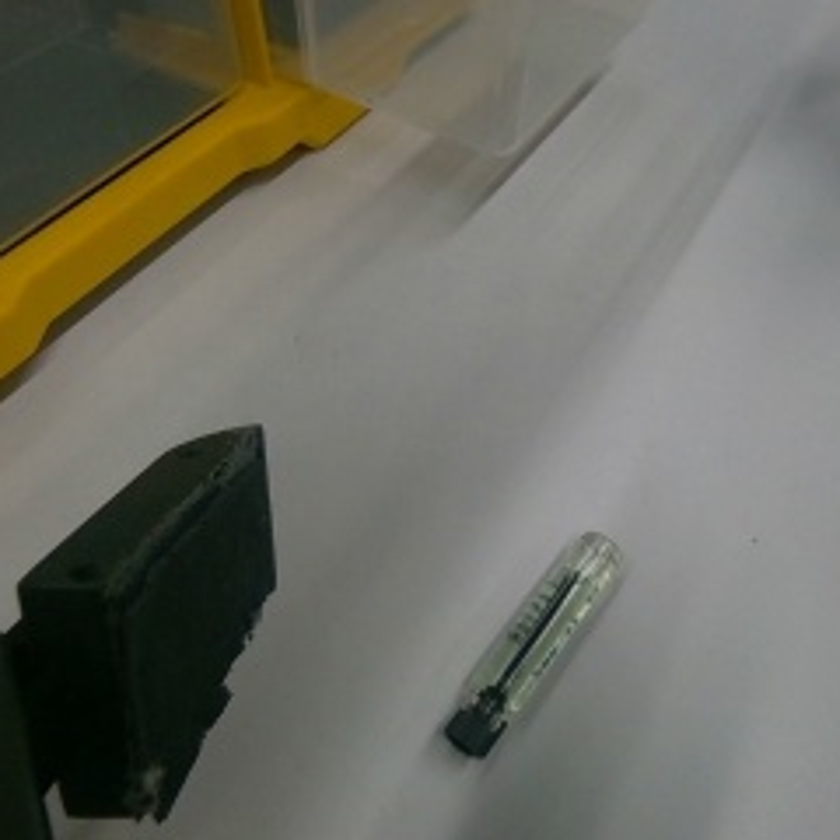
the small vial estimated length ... 5.3 centimetres
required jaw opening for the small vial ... 1.2 centimetres
